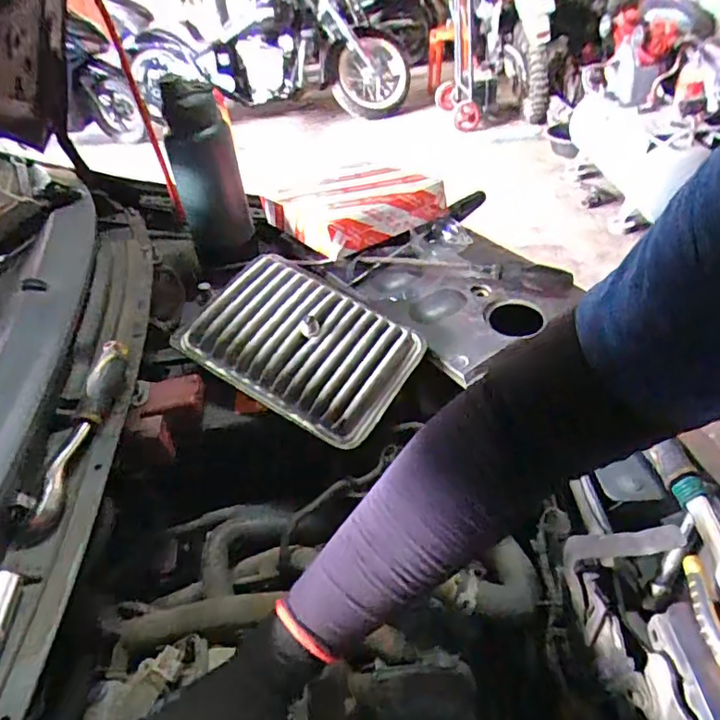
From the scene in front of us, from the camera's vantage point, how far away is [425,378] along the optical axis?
0.651 m

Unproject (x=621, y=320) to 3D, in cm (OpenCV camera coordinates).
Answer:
(14.1, -2.1, 31.1)

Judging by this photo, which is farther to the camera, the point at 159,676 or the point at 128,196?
the point at 128,196

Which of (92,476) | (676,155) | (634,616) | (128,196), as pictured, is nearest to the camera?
(92,476)

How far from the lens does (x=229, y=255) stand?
0.790 m

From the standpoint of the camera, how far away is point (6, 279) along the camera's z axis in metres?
0.607

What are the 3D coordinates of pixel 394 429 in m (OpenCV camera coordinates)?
(0.038, 0.077, 0.638)

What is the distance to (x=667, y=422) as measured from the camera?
32.9 cm

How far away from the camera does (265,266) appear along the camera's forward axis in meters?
0.670

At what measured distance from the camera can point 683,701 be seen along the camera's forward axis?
40.2 centimetres

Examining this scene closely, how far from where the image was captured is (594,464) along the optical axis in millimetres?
370

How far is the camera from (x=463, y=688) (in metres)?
0.528

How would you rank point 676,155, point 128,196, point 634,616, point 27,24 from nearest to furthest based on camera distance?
point 634,616 < point 27,24 < point 128,196 < point 676,155

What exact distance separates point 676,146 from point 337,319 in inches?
81.83

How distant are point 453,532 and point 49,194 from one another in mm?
675

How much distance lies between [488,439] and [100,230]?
63.5 centimetres

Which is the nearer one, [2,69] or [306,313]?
[306,313]

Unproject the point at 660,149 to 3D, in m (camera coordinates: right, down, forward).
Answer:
(1.142, -0.801, 2.193)

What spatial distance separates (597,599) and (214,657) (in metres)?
0.341

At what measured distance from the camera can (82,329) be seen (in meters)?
0.560

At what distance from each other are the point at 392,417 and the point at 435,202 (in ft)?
0.992

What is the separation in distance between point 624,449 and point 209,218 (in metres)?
0.599

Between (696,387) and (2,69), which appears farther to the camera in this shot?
(2,69)
